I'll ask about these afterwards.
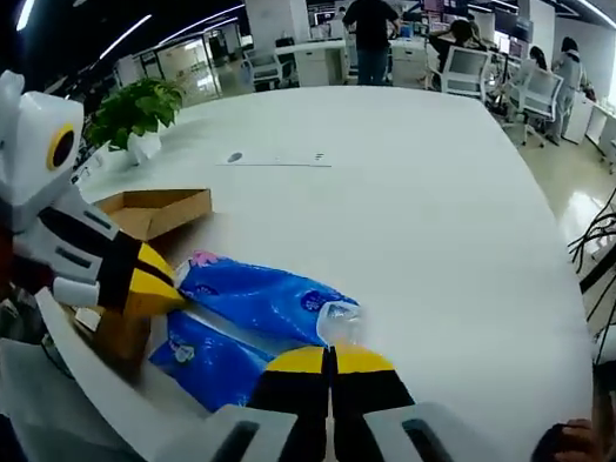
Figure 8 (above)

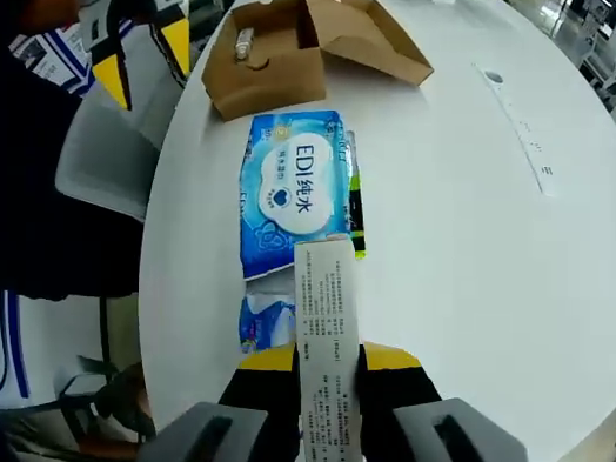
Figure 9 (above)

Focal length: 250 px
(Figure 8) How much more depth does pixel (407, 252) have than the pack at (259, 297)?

17.0 centimeters.

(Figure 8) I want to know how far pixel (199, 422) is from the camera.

19.7 centimeters.

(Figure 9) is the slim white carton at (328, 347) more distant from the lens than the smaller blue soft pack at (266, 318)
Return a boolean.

False

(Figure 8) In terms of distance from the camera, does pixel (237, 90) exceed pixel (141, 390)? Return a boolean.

True

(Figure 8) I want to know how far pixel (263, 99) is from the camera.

90.3 centimeters.

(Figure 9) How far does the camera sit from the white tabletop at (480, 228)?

22.9 centimeters.

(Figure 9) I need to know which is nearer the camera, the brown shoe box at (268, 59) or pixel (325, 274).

Pixel (325, 274).

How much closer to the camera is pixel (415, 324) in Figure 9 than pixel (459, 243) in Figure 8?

8.5 centimeters.

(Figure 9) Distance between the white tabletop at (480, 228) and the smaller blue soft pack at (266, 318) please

24.2 centimeters.

